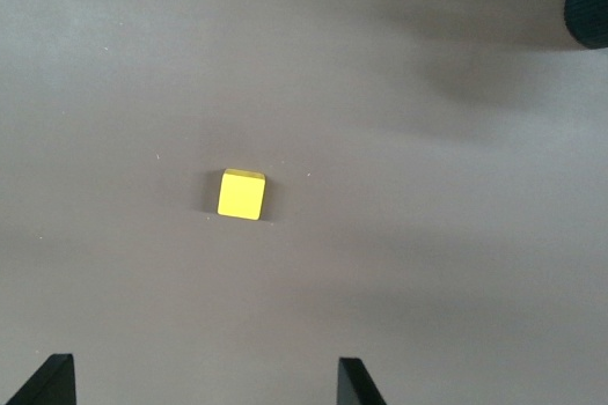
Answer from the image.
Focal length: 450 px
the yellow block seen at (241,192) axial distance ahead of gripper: 36.1 centimeters
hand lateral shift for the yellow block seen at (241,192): right 1.5 centimeters
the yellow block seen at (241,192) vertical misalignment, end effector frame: up 3.3 centimeters
